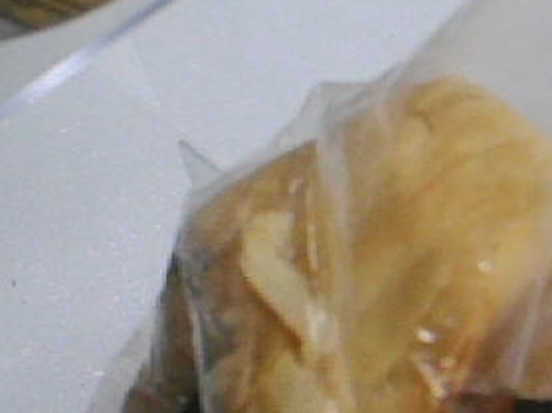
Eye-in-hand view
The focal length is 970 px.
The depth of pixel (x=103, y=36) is 41.9 cm.
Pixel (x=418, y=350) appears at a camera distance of 9.7 cm.
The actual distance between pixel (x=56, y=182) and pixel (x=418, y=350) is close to 29.1 cm.
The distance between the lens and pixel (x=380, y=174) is 11.4 cm.
